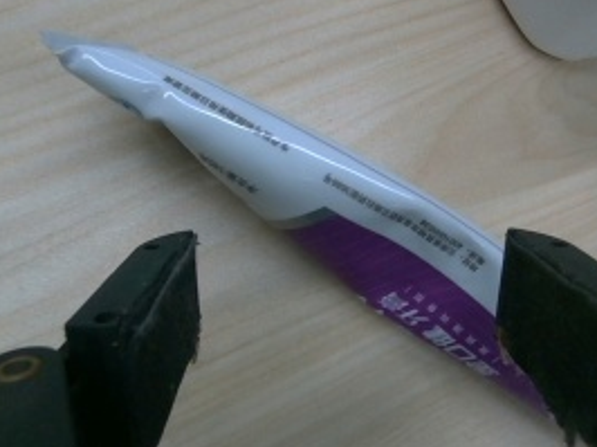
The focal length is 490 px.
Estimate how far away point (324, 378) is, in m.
0.14
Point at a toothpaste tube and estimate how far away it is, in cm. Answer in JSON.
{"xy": [409, 254], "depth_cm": 12.7}
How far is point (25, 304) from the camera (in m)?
0.13
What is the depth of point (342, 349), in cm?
14.3
